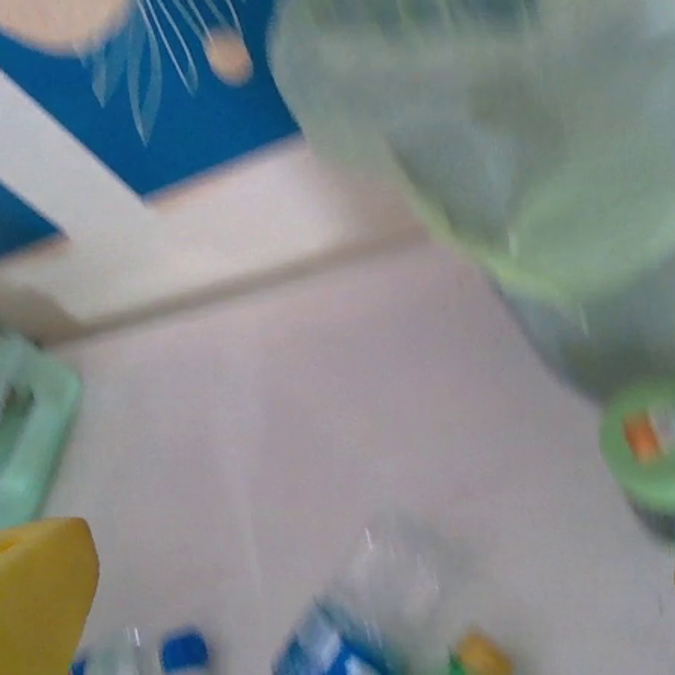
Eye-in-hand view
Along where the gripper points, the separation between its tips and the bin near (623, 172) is 11.6 centimetres.
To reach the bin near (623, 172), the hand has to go right.
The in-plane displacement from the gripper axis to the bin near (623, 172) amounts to 7.3 centimetres to the right and 3.6 centimetres up.
